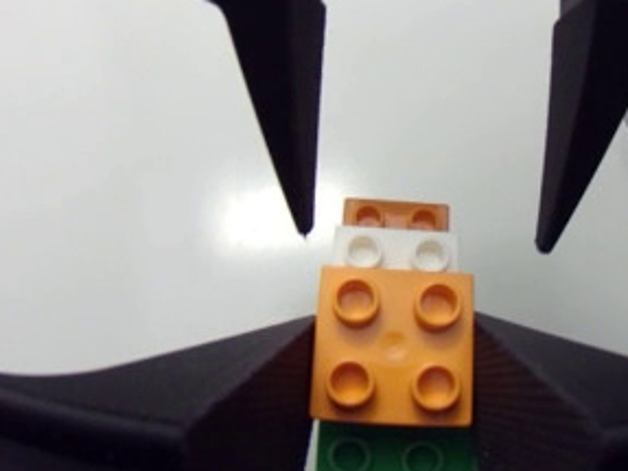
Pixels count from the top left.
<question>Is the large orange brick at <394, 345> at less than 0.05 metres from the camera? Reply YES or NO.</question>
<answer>NO.</answer>
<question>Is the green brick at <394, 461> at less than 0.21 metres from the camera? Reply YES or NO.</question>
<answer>YES.</answer>
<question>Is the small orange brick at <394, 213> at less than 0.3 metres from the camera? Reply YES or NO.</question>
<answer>YES.</answer>
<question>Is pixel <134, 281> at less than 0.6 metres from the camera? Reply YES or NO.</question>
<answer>YES.</answer>
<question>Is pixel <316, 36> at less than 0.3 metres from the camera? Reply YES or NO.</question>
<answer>YES.</answer>
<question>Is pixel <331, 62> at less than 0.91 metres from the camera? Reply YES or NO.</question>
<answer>YES.</answer>
